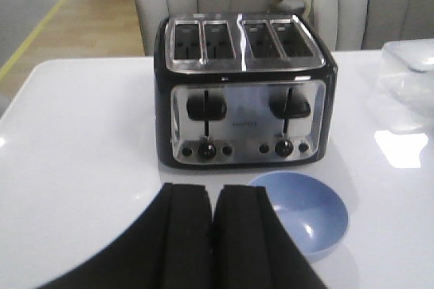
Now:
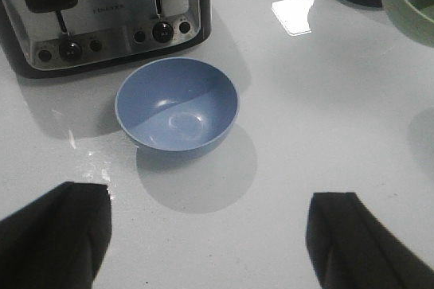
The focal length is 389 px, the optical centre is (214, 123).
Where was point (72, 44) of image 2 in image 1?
[210, 147]
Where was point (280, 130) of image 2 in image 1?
[385, 258]
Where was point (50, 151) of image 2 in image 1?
hidden
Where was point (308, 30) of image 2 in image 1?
[419, 167]
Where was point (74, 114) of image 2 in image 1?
hidden
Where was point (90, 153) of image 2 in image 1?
hidden
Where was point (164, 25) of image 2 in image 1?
[286, 143]
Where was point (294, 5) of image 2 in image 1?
[405, 143]
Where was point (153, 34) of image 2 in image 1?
[275, 149]
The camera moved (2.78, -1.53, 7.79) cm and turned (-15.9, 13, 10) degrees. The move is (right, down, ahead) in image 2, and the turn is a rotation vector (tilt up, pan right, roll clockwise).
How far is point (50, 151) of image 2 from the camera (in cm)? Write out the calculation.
Match in image 1: hidden, so can't triangulate
Depth by eye ≈ 44.4 cm
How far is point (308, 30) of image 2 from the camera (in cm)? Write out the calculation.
Match in image 1: (419, 167)
Lens distortion: small
Without the rotation = (419, 167) rotated by (15.9, -13, -10) degrees = (314, 33)
Disparity in x = 314 - 308 = 6 px, too small to triangulate
Depth by eye ≈ 59.0 cm
